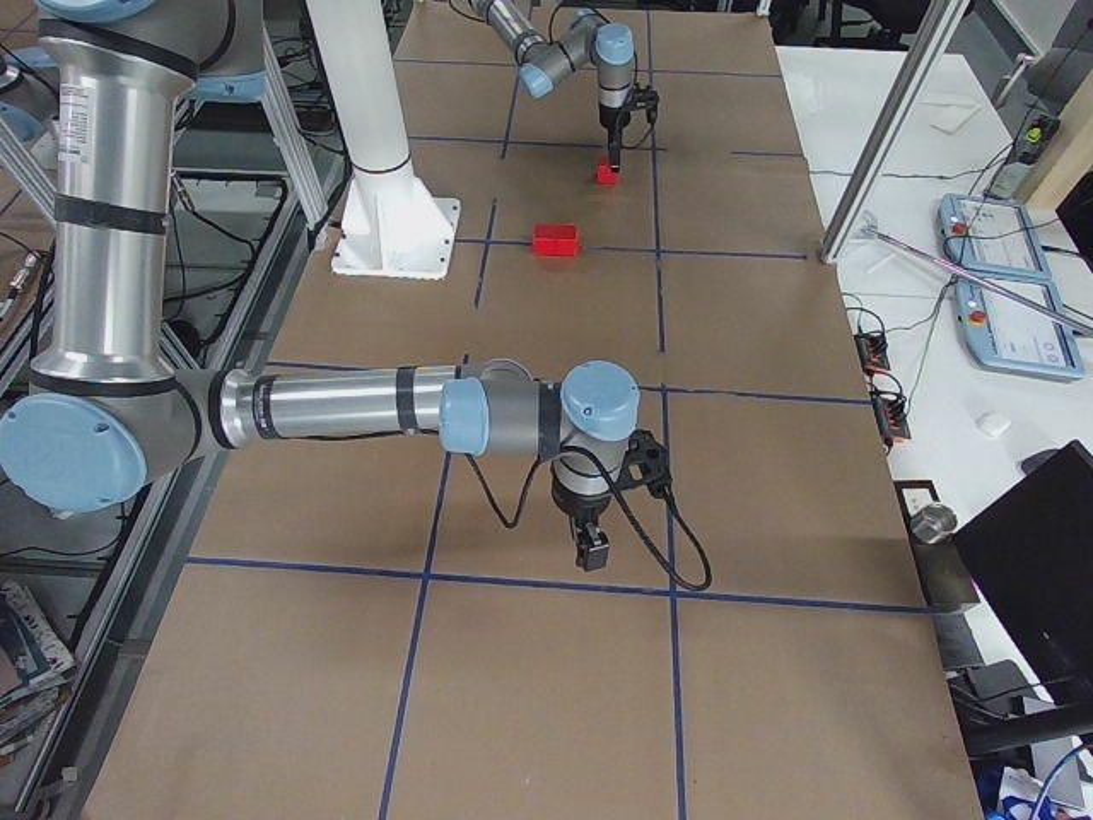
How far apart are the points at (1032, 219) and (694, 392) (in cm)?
119.2
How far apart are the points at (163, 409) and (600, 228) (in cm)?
111.2
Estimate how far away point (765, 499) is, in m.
1.100
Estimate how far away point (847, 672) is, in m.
0.939
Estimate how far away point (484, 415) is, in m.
0.602
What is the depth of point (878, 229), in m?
1.643
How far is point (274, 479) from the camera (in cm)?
112.2
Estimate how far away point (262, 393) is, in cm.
72.2
